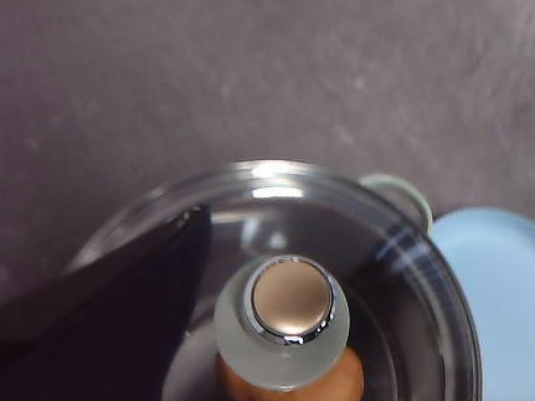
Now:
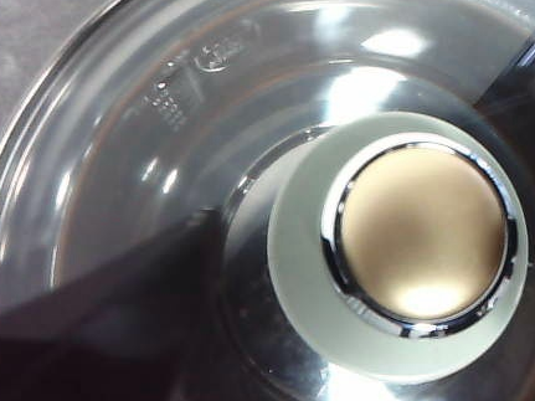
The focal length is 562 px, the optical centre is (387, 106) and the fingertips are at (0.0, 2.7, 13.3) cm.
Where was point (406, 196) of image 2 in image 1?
[282, 282]
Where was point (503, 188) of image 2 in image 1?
[331, 281]
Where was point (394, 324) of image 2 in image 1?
[280, 338]
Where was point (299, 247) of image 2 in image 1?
[232, 322]
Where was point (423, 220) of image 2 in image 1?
[290, 291]
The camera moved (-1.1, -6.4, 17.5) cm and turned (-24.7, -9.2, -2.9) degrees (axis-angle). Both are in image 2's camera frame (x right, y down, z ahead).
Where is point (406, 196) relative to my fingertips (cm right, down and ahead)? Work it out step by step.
Match in image 1: (282, 282)
Lens distortion: small
Without the rotation = (282, 282) rotated by (24.7, 9.2, 2.9) degrees = (375, 30)
Shift in y = 30 - 196 = -166 px
Pixels from centre = 30 - 106 = -76 px
Depth = (focal length * move down - pixels from centre * move ahead) / shift = (562 * (-6.4) - (-76) * 17.5) / (-166) = (-3596.8 - (-1330)) / (-166) = -2266.8 / (-166) = 13.7 cm
Right of the camera = (x - centre x) * depth / focal length = (406 - 387) * 13.7 / 562 = 0.5 cm
Down from the camera = (y - centre y) * depth / focal length = (196 - 106) * 13.7 / 562 = 2.2 cm
Offset = (right, down, depth) - fingertips = (0.5, 2.2, 13.7) - (0.0, 2.7, 13.3) = (0.5, -0.5, 0.4) cm
Is that point where the fingertips would close? maybe
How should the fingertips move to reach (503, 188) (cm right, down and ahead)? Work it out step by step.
Match in image 1: (331, 281)
Lens distortion: small
Without the rotation = (331, 281) rotated by (24.7, 9.2, 2.9) degrees = (421, 32)
Shift in y = 32 - 188 = -156 px
Pixels from centre = 32 - 106 = -74 px
Depth = (focal length * move down - pixels from centre * move ahead) / shift = (562 * (-6.4) - (-74) * 17.5) / (-156) = (-3596.8 - (-1295)) / (-156) = -2301.8 / (-156) = 14.8 cm
Right of the camera = (x - centre x) * depth / focal length = (503 - 387) * 14.8 / 562 = 3.1 cm
Down from the camera = (y - centre y) * depth / focal length = (188 - 106) * 14.8 / 562 = 2.2 cm
Offset = (right, down, depth) - fingertips = (3.1, 2.2, 14.8) - (0.0, 2.7, 13.3) = (3.1, -0.5, 1.5) cm
Is that point where the fingertips would close? no
